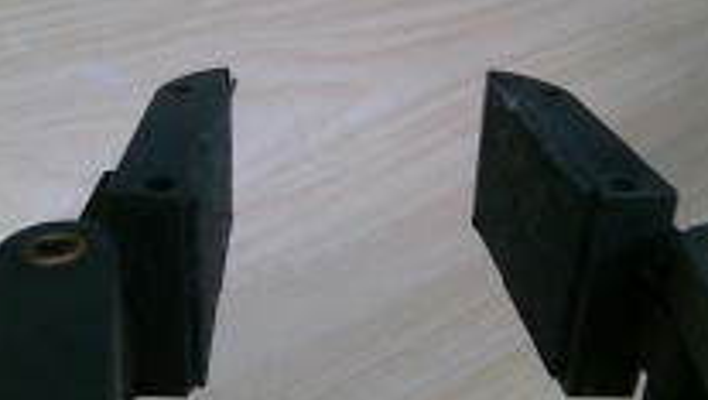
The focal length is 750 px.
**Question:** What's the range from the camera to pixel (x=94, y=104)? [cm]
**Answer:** 23.5 cm

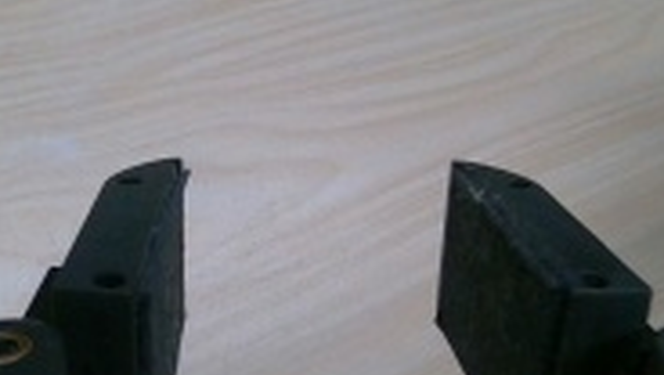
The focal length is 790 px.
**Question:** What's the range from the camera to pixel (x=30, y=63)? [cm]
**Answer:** 25.7 cm

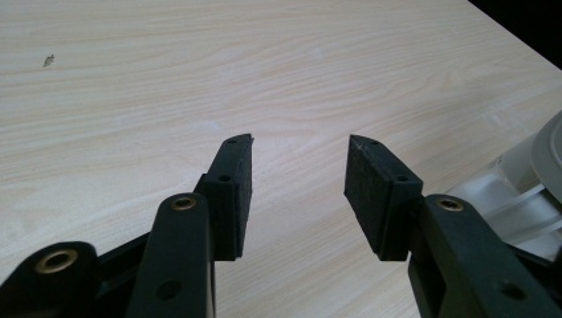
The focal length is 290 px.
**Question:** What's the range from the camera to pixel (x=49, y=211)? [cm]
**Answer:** 17.9 cm

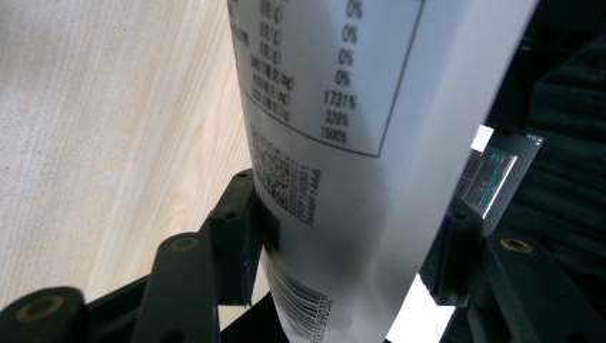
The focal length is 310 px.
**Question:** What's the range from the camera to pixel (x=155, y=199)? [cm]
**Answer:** 22.3 cm

